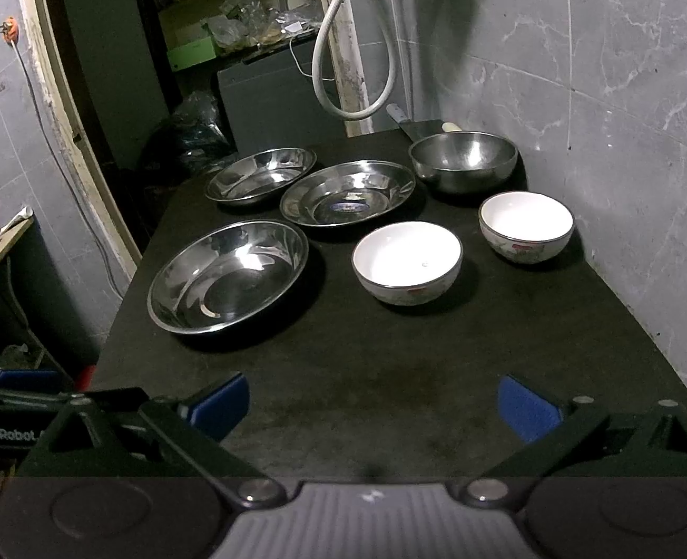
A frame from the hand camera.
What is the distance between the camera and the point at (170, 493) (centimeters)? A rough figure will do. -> Approx. 5 centimeters
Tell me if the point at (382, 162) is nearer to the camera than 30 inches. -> Yes
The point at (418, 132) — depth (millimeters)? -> Approx. 591 millimeters
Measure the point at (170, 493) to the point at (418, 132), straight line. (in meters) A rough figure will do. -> Approx. 0.62 meters
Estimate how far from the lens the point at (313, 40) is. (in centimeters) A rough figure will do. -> Approx. 107 centimeters
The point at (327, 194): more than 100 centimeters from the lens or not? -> No
